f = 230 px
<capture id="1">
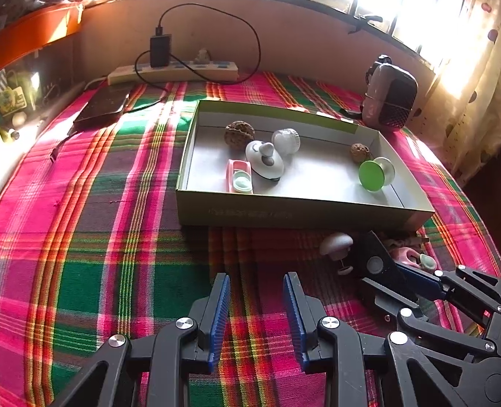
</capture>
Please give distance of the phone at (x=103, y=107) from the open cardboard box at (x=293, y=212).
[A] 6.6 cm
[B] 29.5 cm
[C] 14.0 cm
B
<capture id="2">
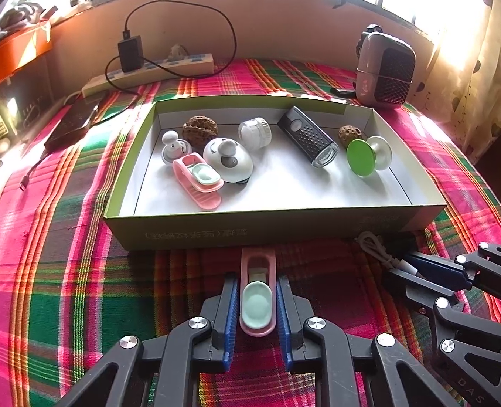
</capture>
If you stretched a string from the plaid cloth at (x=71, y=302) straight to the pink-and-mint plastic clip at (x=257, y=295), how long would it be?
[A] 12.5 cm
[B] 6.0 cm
A
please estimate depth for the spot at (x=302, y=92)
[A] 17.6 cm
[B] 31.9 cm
B
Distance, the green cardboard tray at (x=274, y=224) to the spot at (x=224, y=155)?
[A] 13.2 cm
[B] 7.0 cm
B
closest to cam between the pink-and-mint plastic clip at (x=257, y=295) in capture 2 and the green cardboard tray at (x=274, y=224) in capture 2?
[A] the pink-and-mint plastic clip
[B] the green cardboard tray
A
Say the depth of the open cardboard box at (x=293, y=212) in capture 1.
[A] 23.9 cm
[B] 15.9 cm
B
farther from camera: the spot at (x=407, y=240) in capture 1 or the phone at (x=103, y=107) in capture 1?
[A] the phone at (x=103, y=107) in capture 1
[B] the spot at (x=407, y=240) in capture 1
A
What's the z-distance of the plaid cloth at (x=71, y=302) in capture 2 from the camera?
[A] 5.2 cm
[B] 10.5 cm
B
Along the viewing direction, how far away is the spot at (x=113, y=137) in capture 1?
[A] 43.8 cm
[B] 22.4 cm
B
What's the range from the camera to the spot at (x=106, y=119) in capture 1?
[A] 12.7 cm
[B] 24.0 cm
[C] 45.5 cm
B
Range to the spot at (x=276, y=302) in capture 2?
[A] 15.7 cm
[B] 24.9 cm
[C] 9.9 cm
C
